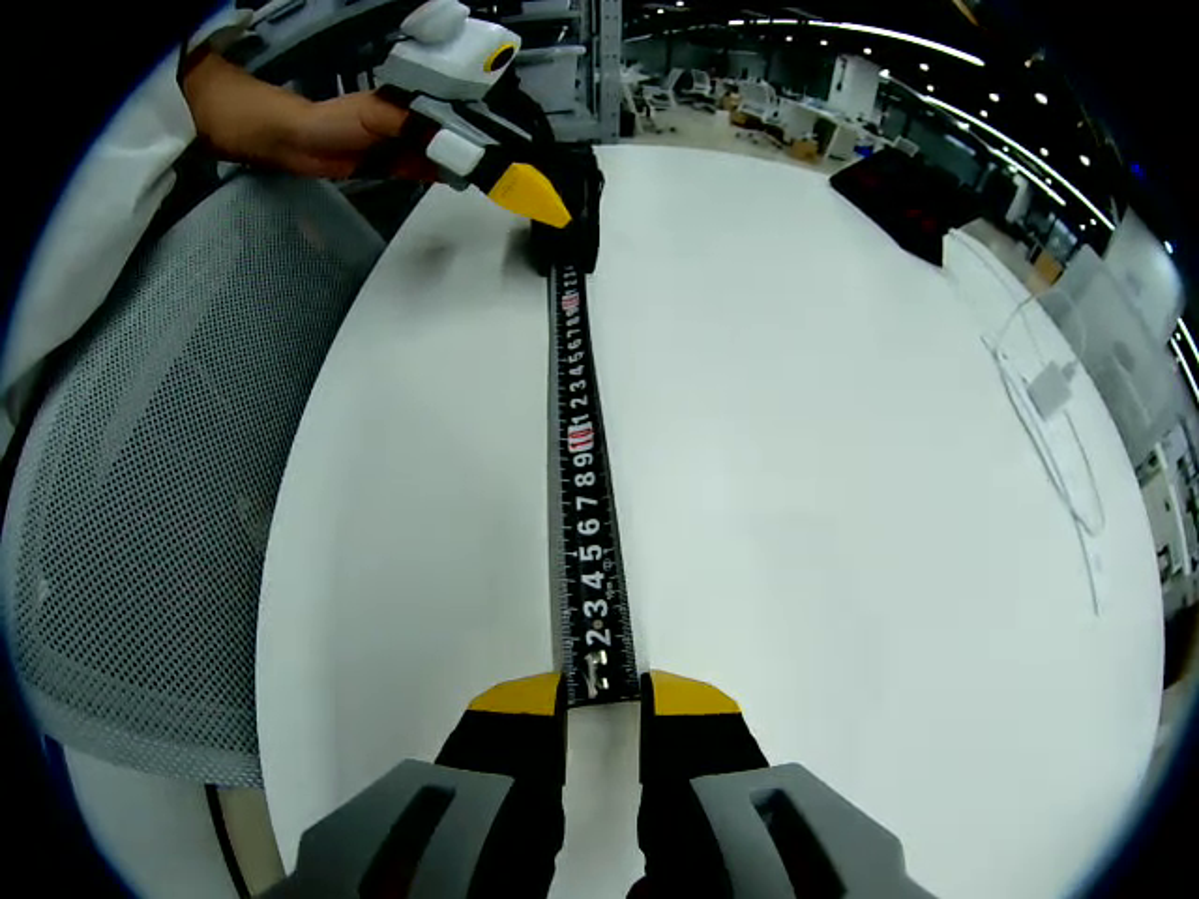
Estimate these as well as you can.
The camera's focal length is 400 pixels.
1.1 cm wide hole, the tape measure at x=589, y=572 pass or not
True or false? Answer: False.
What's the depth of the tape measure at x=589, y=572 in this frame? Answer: ~13.9 cm.
